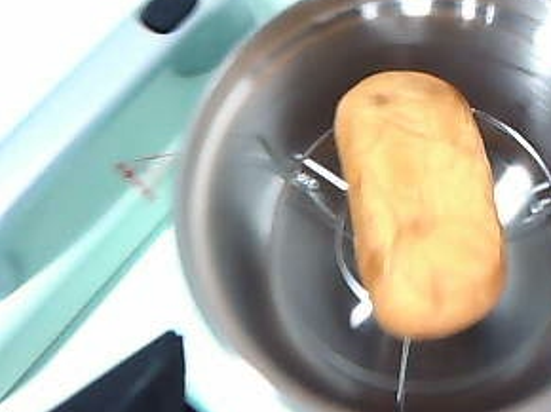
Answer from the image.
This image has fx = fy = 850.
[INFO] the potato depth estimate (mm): 268
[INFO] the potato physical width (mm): 45
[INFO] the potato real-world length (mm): 88
